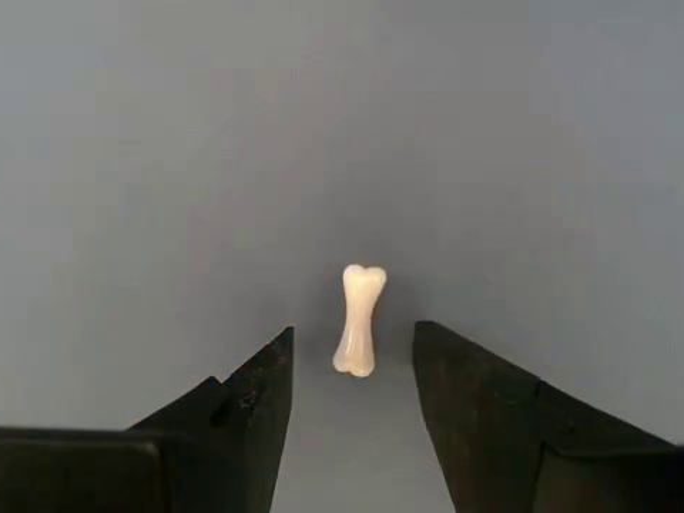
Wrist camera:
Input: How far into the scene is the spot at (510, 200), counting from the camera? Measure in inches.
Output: 3.8
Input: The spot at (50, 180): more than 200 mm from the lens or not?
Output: nope
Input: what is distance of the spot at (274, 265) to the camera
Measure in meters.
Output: 0.099
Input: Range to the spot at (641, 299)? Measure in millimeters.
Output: 100
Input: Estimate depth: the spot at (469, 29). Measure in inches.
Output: 3.7
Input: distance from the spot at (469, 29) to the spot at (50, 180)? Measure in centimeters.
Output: 9.4
